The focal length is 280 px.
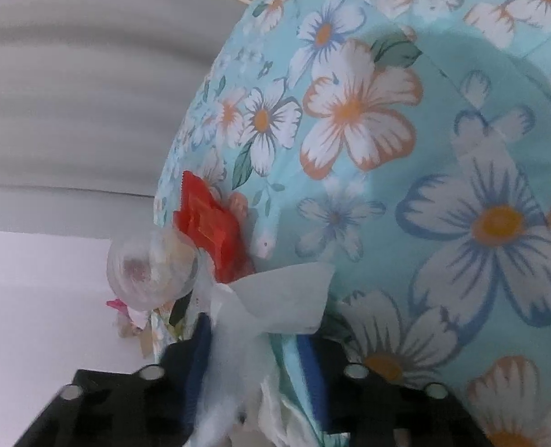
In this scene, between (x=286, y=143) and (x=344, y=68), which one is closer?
(x=344, y=68)

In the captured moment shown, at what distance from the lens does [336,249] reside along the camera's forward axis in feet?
0.381

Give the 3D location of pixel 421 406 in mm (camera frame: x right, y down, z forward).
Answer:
(44, 50, 59)

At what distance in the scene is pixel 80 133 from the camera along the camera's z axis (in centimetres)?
90.2

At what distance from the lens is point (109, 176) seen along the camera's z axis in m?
1.141

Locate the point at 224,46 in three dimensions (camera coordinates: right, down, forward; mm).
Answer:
(-54, -208, 274)

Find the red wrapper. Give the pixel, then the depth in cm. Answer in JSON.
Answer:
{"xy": [209, 225], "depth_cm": 19.7}

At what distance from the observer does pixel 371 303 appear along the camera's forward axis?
9.6 centimetres

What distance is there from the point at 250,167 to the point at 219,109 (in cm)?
10.0

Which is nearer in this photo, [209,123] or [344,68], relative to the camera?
[344,68]

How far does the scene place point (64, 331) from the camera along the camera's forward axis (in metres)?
1.184

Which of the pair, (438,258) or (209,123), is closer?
(438,258)

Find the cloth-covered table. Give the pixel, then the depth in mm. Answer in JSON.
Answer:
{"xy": [458, 135], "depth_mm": 76}

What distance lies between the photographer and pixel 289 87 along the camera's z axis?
158 millimetres

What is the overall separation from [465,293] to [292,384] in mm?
96

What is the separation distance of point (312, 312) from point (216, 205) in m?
0.122

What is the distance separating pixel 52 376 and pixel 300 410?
1.717 meters

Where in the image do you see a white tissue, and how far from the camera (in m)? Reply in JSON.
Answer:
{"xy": [277, 297], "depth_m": 0.116}

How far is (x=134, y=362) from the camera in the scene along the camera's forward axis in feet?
4.415

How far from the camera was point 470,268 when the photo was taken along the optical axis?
0.069m

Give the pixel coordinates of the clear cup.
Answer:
(150, 270)
